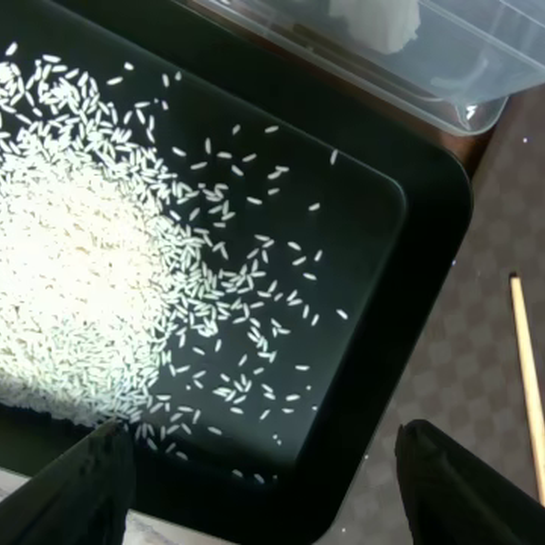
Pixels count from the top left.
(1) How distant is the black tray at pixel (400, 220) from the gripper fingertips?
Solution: 17.6 centimeters.
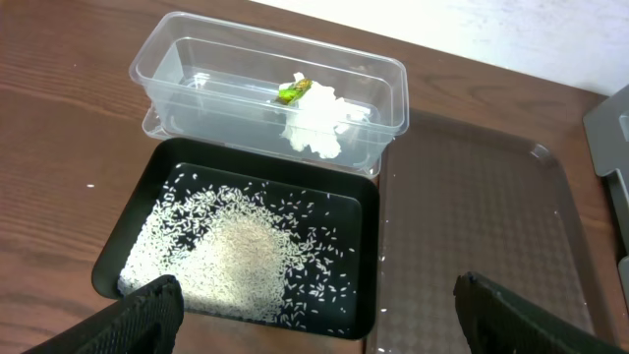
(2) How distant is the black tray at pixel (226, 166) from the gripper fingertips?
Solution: 33.3 centimeters.
